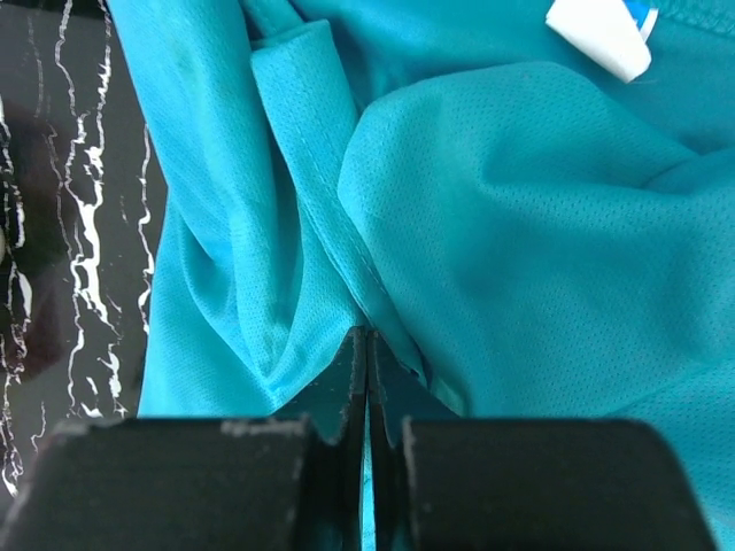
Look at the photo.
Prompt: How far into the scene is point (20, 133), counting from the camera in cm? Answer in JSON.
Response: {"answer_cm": 21.7}

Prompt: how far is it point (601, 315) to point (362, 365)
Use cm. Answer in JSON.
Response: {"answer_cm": 5.9}

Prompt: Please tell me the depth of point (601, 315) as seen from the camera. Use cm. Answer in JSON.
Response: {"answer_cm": 10.7}

